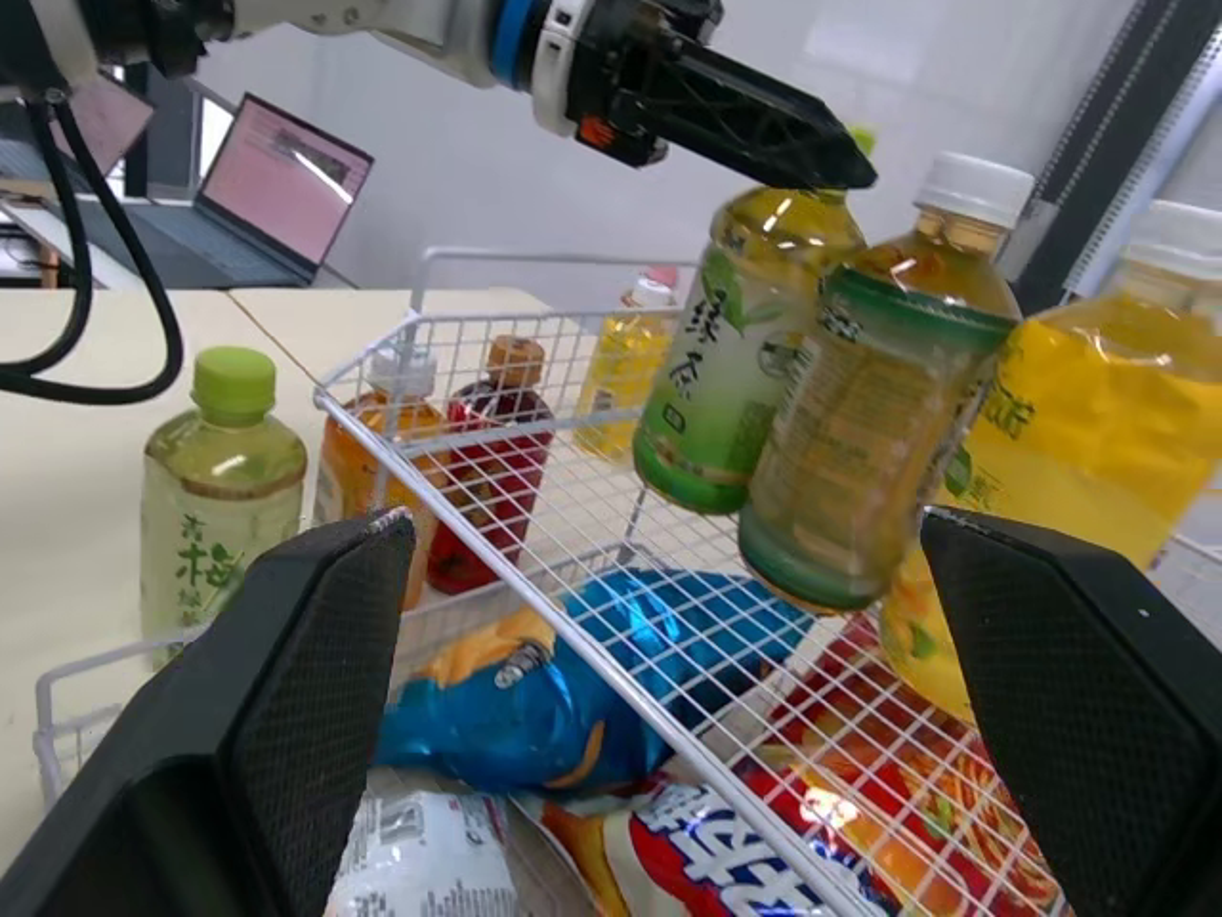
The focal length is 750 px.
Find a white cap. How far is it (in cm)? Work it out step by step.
Pixel: (965, 186)
Edges: (927, 176), (1025, 202)
Span in the image = √((1025 - 927)² + (202 - 176)²) = 101 px
Real span ≈ 2.9 cm
Depth = focal length × real span / span in the image = 750 × 2.9 / 101 = 21.5 cm
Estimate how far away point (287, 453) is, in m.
0.306
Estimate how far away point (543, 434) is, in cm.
40.1
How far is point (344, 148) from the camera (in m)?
1.051
